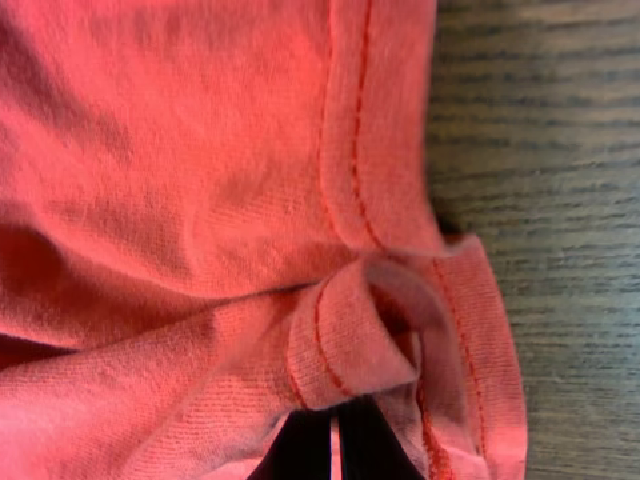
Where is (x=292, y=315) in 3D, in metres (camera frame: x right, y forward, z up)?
(-0.005, 0.083, -0.014)

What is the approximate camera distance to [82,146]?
3.36 inches

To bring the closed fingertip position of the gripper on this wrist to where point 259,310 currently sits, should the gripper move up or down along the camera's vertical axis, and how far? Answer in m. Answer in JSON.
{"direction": "up", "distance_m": 0.021}

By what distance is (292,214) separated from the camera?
0.076 meters

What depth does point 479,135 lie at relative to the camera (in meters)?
0.068

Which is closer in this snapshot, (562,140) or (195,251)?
(562,140)

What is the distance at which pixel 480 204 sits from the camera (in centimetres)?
7.3

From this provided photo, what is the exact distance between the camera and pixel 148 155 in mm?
83

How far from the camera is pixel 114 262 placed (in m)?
0.094

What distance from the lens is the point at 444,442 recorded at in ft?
0.291

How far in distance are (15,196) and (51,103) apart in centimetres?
2.5

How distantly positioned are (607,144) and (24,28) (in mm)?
100

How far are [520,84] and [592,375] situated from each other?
57 mm

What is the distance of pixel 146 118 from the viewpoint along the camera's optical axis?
0.079 m

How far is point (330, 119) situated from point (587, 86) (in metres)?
0.039

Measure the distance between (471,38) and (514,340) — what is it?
5.5 centimetres

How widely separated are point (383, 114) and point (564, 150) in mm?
29

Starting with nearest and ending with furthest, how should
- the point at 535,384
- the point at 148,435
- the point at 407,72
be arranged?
the point at 407,72 < the point at 535,384 < the point at 148,435

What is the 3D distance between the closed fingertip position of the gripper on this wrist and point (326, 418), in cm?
2.2

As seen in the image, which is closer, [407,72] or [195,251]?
[407,72]

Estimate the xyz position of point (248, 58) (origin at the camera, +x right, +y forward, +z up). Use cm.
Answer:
(-1.1, 6.9, 2.9)

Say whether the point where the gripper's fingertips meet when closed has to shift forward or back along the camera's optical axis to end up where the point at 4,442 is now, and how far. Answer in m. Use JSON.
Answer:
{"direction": "forward", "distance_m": 0.028}

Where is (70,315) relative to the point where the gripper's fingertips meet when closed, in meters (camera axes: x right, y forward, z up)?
(-0.061, 0.005, 0.018)

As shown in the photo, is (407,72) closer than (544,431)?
Yes

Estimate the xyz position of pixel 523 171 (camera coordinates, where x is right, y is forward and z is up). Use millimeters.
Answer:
(33, 69, 11)

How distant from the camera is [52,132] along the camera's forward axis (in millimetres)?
85

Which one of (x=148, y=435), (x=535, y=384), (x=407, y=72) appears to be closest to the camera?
(x=407, y=72)
